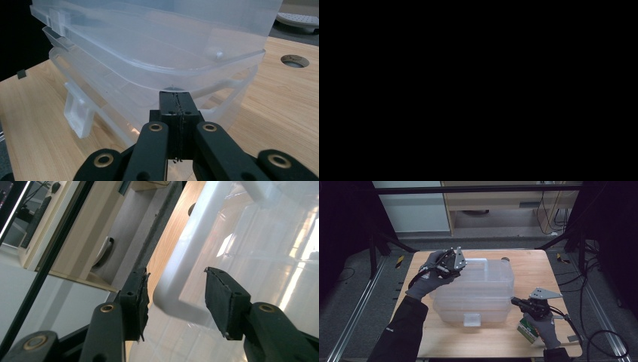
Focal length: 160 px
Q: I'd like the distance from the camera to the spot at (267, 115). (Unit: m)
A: 0.262 meters, roughly.
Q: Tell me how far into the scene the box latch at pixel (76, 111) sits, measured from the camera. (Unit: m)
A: Depth: 0.226 meters.
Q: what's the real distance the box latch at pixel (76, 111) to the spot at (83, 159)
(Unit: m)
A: Somewhere around 0.082 meters.
